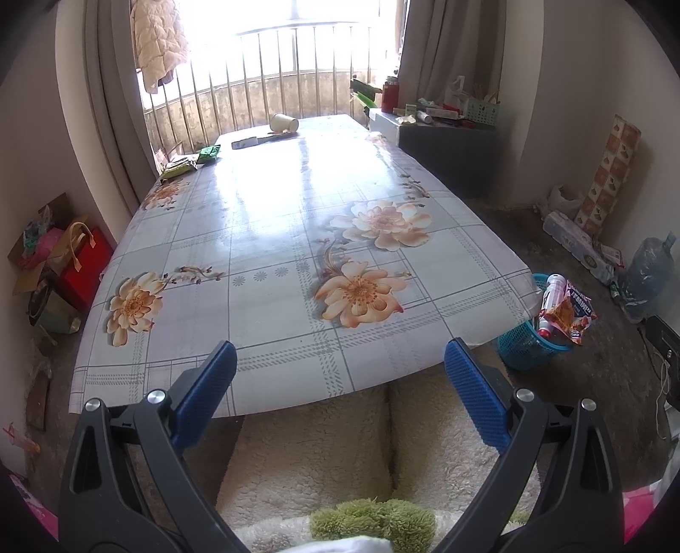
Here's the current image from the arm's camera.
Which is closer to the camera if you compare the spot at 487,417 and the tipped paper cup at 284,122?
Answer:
the spot at 487,417
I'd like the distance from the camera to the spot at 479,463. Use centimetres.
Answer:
16.6 centimetres
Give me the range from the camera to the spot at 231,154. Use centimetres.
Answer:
59.1 centimetres
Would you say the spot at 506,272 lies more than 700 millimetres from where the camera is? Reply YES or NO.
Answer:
NO
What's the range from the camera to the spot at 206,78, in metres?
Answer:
1.532 metres
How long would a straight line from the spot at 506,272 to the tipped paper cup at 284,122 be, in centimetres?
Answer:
82.8 centimetres
